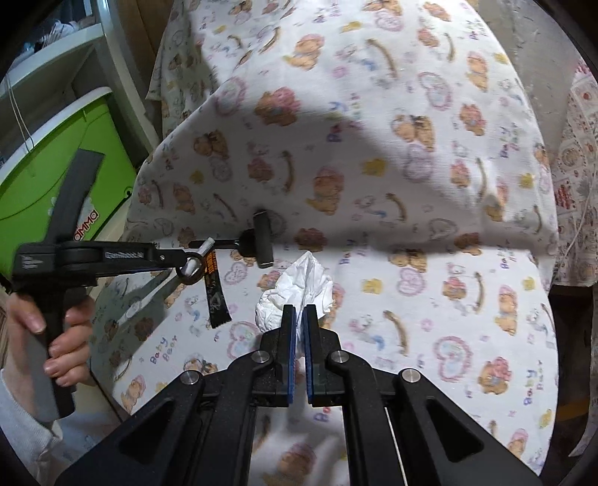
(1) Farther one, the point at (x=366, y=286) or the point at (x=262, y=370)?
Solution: point at (x=366, y=286)
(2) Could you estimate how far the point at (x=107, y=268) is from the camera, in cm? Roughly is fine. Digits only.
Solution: 12
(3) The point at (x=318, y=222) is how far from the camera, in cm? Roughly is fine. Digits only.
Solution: 21
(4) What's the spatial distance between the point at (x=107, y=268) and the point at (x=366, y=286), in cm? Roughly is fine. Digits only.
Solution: 20
